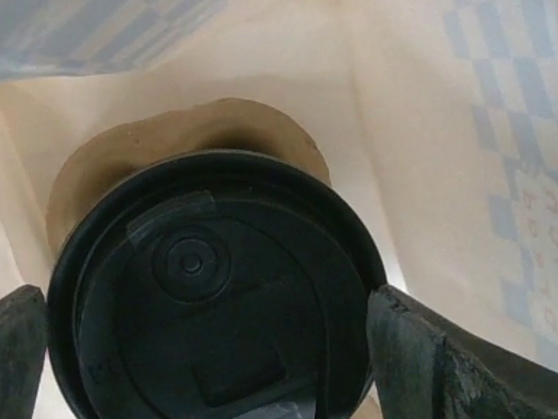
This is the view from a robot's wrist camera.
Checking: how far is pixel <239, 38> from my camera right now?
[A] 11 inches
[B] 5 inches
[A] 11 inches
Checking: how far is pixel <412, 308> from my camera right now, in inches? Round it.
5 inches.
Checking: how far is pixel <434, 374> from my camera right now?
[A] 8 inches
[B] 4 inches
[B] 4 inches
